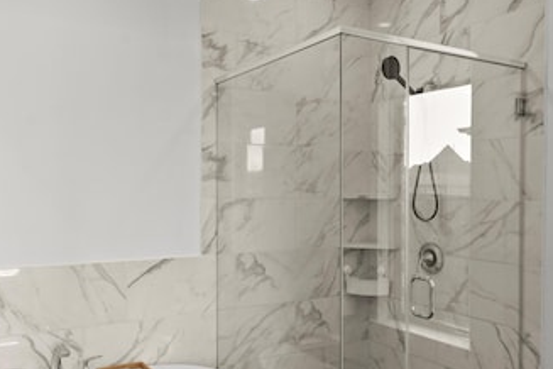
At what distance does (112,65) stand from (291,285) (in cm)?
135

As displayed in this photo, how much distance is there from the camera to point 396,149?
7.54 ft

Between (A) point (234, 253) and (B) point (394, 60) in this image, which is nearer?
(B) point (394, 60)

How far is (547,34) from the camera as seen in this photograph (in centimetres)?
262

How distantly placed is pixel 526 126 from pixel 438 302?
94 cm

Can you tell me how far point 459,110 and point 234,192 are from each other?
3.73 feet

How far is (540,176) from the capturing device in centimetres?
261

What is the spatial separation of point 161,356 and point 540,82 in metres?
2.21

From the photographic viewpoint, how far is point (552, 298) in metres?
2.52

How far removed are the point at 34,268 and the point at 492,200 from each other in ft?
6.86

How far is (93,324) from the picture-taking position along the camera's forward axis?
266cm

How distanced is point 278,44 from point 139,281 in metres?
1.49

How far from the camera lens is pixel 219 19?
310cm

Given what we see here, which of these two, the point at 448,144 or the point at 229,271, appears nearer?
the point at 448,144

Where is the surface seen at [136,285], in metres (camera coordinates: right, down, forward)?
(-0.69, 0.50, 2.79)

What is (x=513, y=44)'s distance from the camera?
2.80 meters

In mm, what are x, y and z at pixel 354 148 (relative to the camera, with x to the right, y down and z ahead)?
(298, -133, 2225)

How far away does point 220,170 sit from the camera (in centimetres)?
301

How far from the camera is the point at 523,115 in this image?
106 inches

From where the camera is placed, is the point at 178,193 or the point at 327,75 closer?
the point at 327,75

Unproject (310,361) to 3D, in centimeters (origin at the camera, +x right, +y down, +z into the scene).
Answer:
(14, 74, 235)
